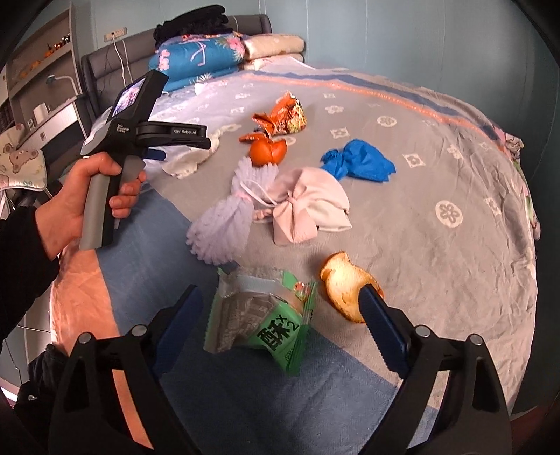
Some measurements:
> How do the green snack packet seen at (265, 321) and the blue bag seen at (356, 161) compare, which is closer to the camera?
the green snack packet
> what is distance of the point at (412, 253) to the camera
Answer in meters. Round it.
0.19m
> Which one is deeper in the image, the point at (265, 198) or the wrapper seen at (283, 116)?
the wrapper seen at (283, 116)
